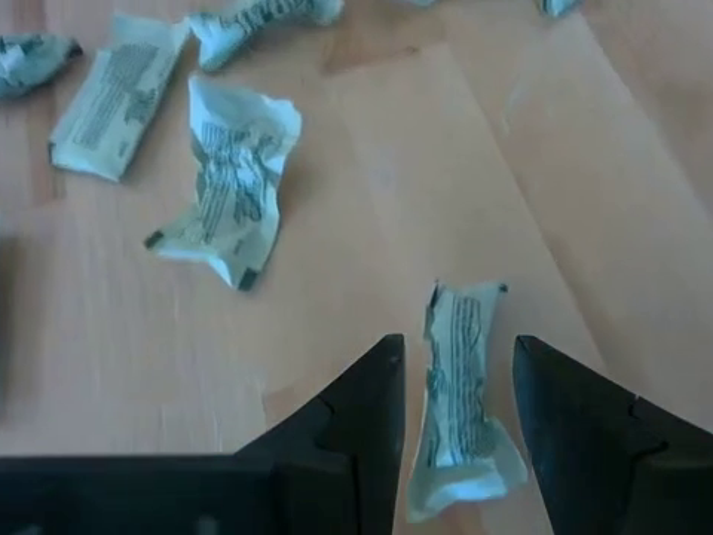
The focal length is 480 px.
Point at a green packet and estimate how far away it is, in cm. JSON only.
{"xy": [15, 61], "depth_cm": 15.3}
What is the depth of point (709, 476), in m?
0.046
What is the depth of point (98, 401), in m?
0.128
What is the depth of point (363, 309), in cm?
13.3
